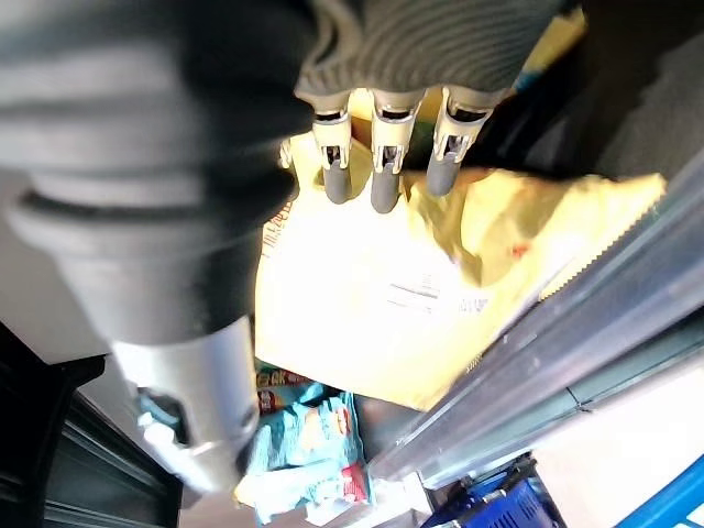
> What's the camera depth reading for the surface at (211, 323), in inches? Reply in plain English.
The surface at (211, 323) appears at a camera distance of 3 in.
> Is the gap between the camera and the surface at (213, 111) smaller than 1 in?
no
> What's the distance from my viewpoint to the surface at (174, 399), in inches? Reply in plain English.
The surface at (174, 399) appears at a camera distance of 3 in.
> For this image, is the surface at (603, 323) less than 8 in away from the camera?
yes
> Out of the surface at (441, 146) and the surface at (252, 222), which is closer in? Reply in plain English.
Measured from the camera, the closer of the surface at (441, 146) and the surface at (252, 222) is the surface at (252, 222).
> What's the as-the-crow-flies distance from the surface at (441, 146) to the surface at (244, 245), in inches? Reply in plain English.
Between the surface at (441, 146) and the surface at (244, 245), the distance is 4 in.
